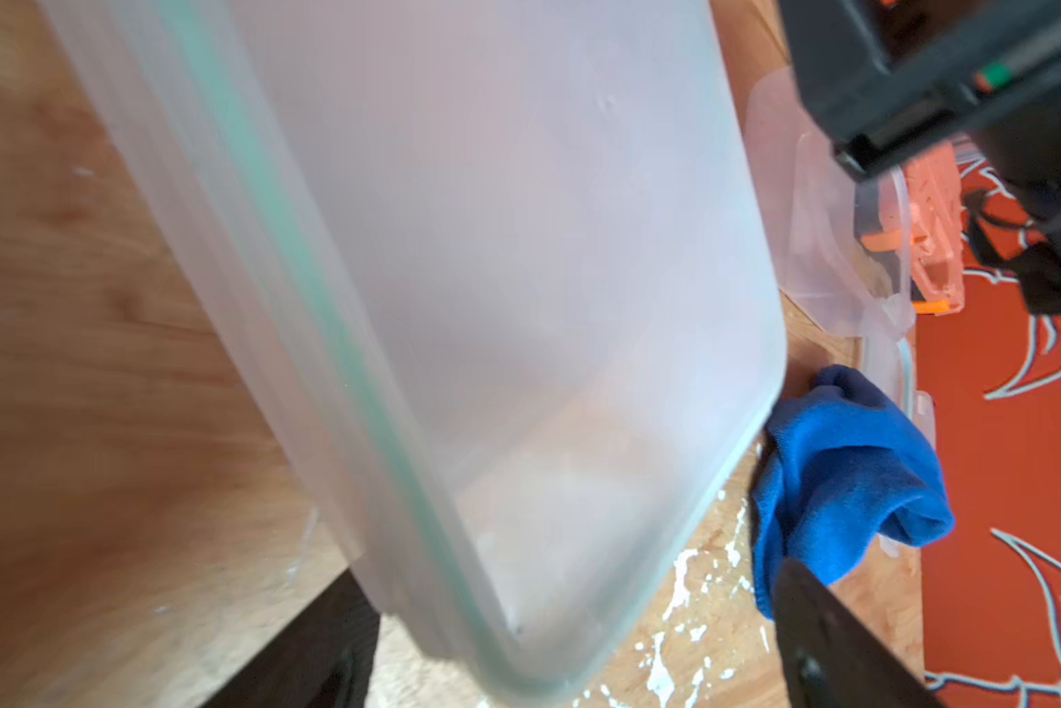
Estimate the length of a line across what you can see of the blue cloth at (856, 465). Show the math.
Physical size ≈ 11.2 cm
Edge pixels: (756, 514), (922, 434)
Apparent size = √((922 − 756)² + (514 − 434)²) = 184 px
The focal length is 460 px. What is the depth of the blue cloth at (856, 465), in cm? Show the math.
Distance from the camera = focal length × physical size / apparent size = 460 × 11.2 / 184 = 28.0 cm
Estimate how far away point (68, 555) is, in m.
0.091
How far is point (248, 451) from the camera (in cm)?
11.3
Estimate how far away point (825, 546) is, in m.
0.259
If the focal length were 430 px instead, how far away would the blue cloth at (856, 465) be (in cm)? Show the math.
Distance from the camera = focal length × physical size / apparent size = 430 × 11.2 / 184 = 26.2 cm
